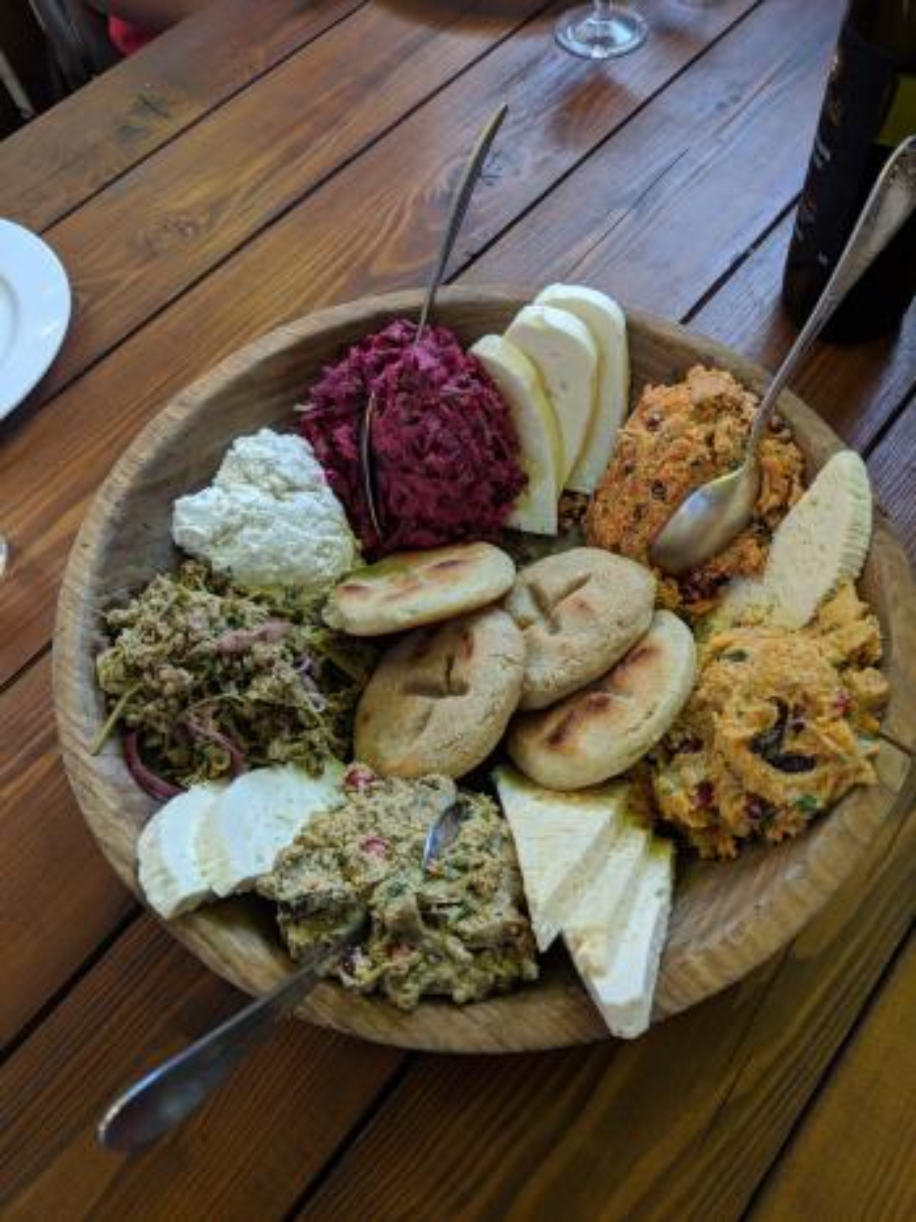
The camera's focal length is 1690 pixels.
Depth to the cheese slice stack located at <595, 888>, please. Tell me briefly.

I'd estimate 57.0 cm.

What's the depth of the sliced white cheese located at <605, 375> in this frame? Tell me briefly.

Close to 68.9 cm.

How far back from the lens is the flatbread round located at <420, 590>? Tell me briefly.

Estimated at 63.7 cm.

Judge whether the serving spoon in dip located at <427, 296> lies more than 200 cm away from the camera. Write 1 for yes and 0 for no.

0

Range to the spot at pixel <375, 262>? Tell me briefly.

Roughly 83.8 cm.

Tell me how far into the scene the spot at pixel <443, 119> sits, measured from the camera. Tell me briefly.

About 90.3 cm.

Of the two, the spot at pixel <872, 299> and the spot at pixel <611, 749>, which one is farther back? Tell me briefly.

The farther one is the spot at pixel <872, 299>.

